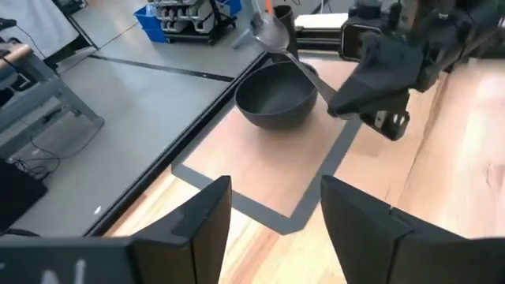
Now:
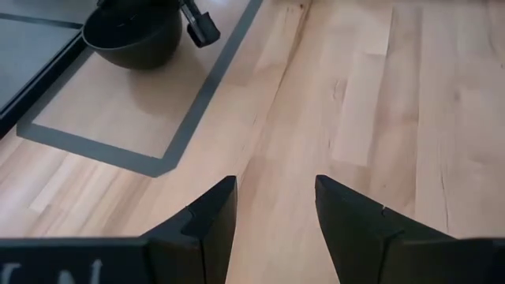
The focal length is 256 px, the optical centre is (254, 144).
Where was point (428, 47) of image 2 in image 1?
out of view
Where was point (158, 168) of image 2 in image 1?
[286, 226]
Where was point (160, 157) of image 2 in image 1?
[288, 216]
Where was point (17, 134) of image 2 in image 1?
[171, 172]
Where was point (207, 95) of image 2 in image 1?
[334, 161]
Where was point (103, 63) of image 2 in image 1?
[240, 119]
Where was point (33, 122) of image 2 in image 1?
[183, 164]
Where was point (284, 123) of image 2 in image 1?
[422, 203]
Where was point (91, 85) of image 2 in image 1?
[229, 138]
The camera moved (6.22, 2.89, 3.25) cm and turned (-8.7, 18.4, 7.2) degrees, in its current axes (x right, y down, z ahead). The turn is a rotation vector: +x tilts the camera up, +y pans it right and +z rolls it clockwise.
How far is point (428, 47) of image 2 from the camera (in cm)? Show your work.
In image 1: out of view, so can't triangulate
Depth by eye ≈ 37.1 cm
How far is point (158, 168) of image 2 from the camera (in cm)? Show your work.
In image 1: (286, 226)
Lens distortion: small
Corrected for the turn = (286, 226) rotated by (8.7, -18.4, -7.2) degrees = (211, 186)
Parallax in x = 211 − 158 = 53 px
Pixels from centre = 211 − 254 = -43 px
Depth = (focal length × move right − pixels from centre × move ahead) ÷ parallax = (256 × 6.22 − (-43) × 3.25) ÷ 53 = (1592.32 − (-139.75)) ÷ 53 = 1732.07 ÷ 53 = 32.7 cm
